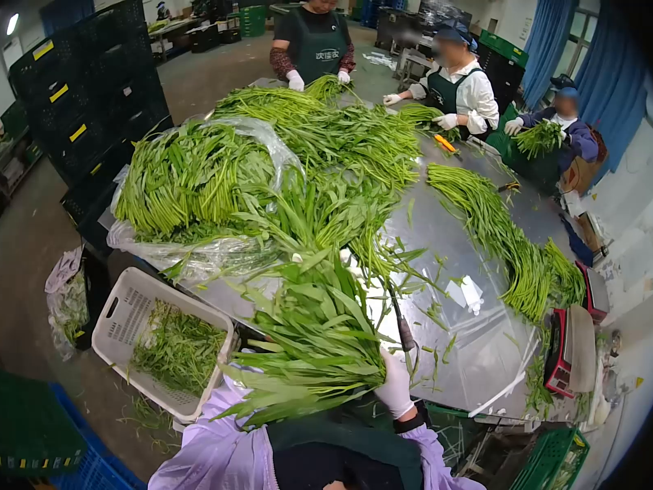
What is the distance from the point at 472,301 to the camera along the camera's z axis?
702 millimetres

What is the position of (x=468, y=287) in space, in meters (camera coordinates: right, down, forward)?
(0.472, 0.141, 0.726)

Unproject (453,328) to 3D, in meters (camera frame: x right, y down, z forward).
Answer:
(0.381, 0.245, 0.646)

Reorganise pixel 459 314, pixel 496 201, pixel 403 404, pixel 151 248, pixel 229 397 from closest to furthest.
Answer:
pixel 229 397 → pixel 403 404 → pixel 151 248 → pixel 459 314 → pixel 496 201

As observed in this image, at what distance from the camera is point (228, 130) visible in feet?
2.17

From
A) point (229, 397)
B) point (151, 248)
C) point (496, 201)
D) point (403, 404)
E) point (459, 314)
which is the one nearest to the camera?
point (229, 397)

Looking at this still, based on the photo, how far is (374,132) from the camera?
93.7 centimetres

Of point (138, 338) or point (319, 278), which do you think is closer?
point (319, 278)

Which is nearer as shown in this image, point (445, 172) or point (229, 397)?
point (229, 397)

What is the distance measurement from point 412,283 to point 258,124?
705 millimetres

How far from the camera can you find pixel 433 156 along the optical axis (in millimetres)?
1152

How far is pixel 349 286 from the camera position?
355 mm

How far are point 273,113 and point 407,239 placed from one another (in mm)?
667

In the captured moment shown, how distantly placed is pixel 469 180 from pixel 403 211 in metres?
0.35

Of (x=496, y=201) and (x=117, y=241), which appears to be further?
(x=496, y=201)

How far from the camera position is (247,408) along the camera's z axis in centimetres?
29.1

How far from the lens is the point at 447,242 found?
2.639 ft

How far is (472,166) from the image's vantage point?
3.602 feet

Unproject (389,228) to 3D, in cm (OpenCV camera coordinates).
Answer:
(20.4, -5.3, 80.0)

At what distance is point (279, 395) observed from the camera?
0.32 metres

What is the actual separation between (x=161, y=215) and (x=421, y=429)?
0.82 meters

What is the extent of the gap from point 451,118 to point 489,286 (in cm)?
85.8

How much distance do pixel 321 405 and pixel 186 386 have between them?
888 millimetres
